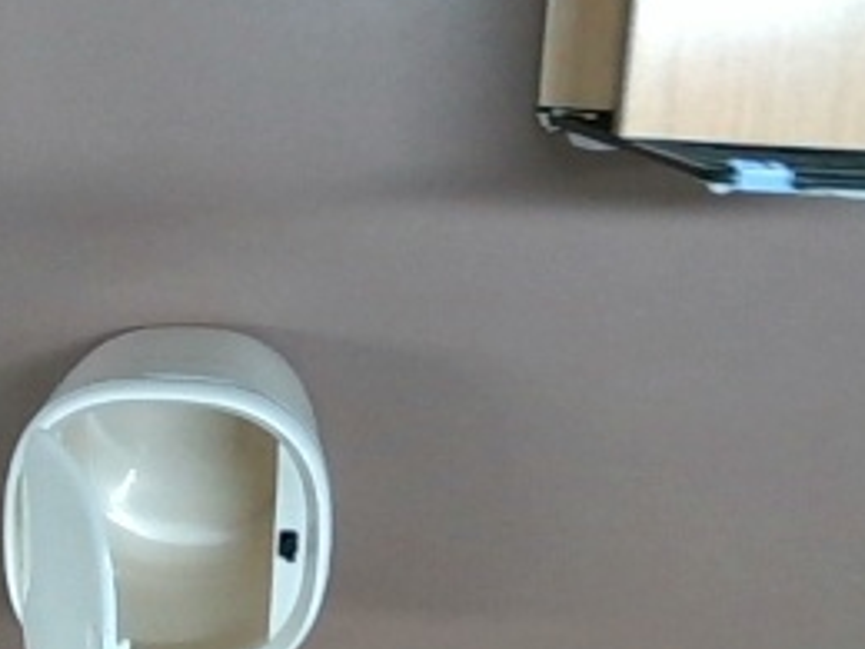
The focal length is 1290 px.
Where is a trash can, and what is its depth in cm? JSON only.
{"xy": [168, 510], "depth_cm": 64.2}
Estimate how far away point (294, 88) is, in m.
0.618
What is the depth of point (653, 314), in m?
0.647
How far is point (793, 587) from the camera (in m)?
0.682
